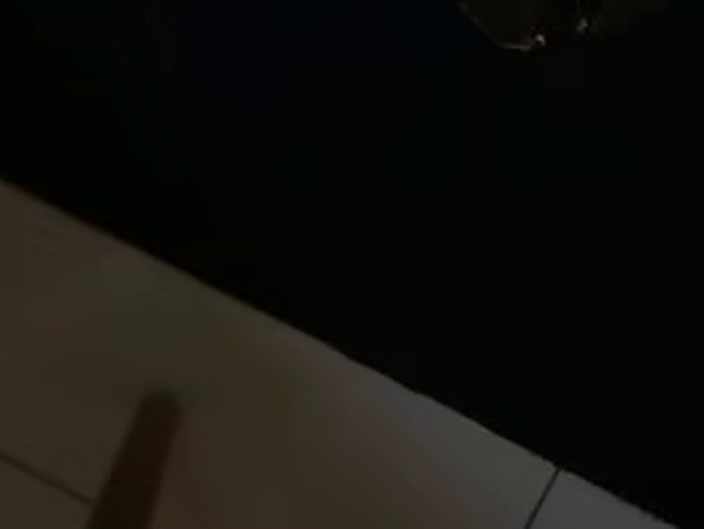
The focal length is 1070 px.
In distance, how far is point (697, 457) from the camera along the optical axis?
2.278ft

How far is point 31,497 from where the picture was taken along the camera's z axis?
80.3 centimetres

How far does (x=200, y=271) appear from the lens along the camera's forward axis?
0.731 m

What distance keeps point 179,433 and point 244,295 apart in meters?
0.111

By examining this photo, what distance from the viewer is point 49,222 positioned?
2.457ft

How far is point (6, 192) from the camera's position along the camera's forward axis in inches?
29.61

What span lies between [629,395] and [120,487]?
321mm

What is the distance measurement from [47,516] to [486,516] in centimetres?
31.3

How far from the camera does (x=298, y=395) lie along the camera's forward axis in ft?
2.423

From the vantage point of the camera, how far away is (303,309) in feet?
2.373

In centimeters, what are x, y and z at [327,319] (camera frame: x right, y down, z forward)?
(-1.4, 3.6, 72.2)

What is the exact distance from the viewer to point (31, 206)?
29.52 inches

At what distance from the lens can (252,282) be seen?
72.6 cm

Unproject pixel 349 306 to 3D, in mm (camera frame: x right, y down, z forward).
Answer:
(0, 27, 717)

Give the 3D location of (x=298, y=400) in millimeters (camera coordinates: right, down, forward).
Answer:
(-34, 90, 740)
